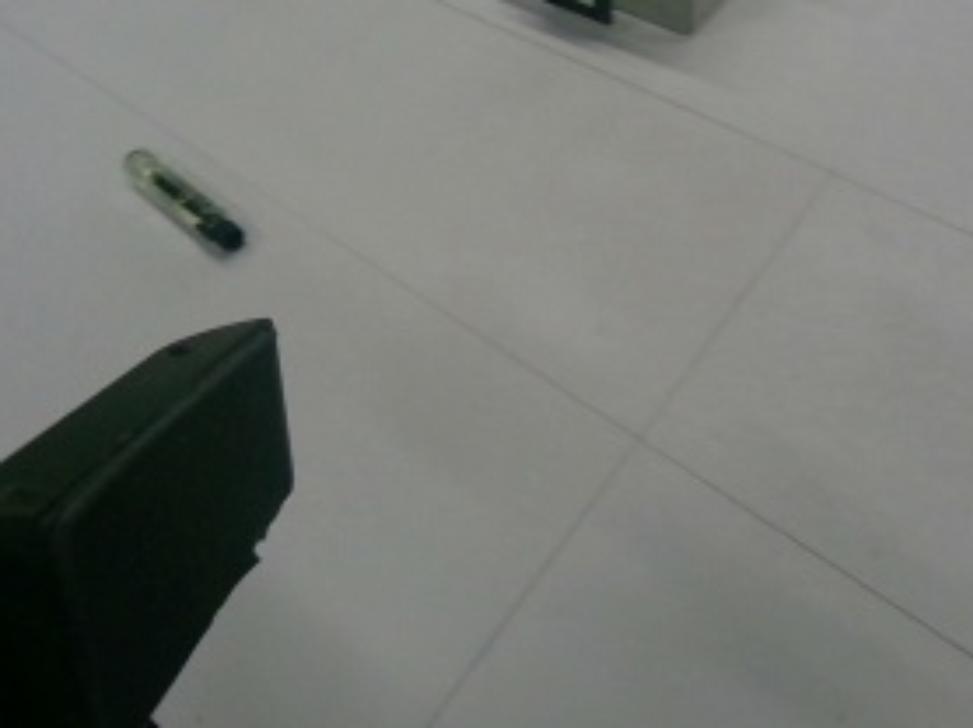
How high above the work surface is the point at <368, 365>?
0.000 metres
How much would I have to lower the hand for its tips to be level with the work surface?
0.069 metres
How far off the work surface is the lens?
0.171 metres
